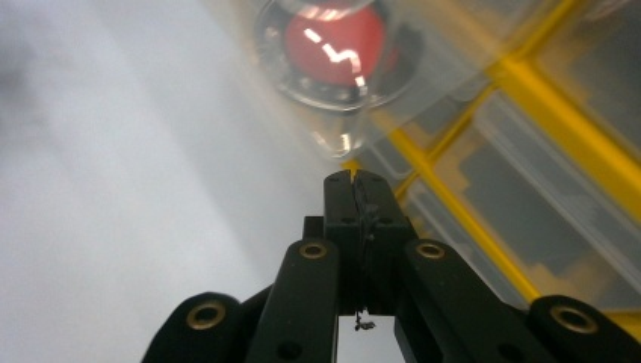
Let me know the depth of pixel (414,144). Report lengths in cm. Leave out the unit. Answer: 22.5
Determine whether pixel (138,115) is positioned at a distance of less than 85 centimetres from the camera. (Y/N) Answer: Y
distance camera pixel (115,242)
Report lengths in cm. Leave out the unit. Answer: 30.1
